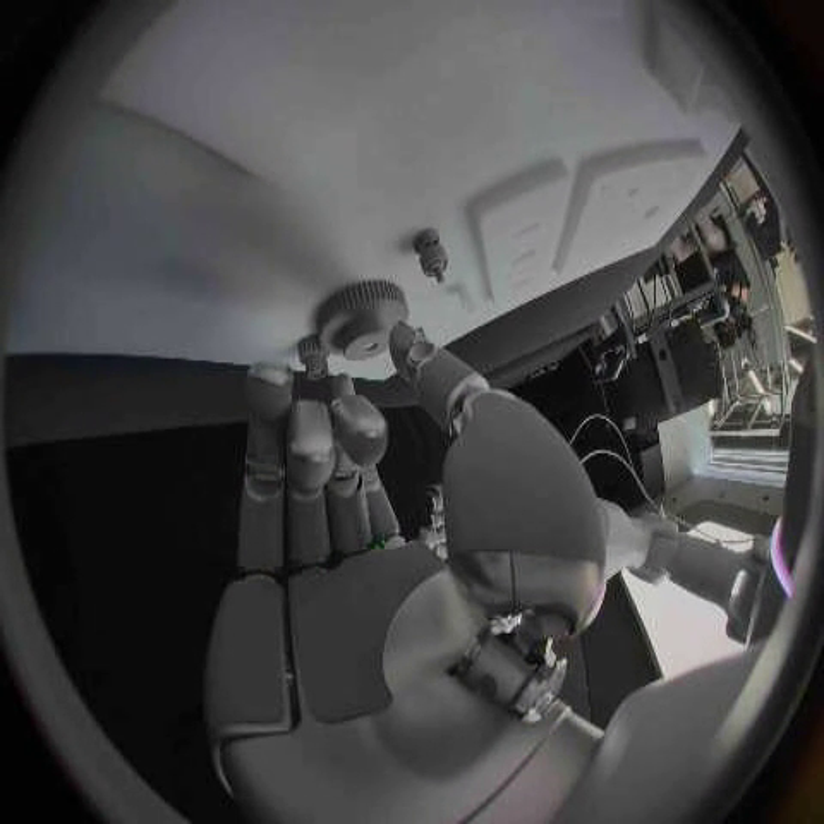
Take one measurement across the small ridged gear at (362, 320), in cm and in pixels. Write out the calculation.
Actual size ~ 5.5 cm
Endpoints: (319, 331), (407, 309)
Size in the image = sqrt((407 - 319)**2 + (331 - 309)**2) = 91 px
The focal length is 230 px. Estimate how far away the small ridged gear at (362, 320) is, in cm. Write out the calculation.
Depth = focal length * actual size / size in the image = 230 * 5.5 / 91 = 13.9 cm
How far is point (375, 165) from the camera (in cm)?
6.2
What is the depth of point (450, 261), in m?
0.13
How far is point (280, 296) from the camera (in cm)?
10.2
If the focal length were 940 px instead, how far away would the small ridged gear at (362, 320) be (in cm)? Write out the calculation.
Depth = focal length * actual size / size in the image = 940 * 5.5 / 91 = 56.8 cm
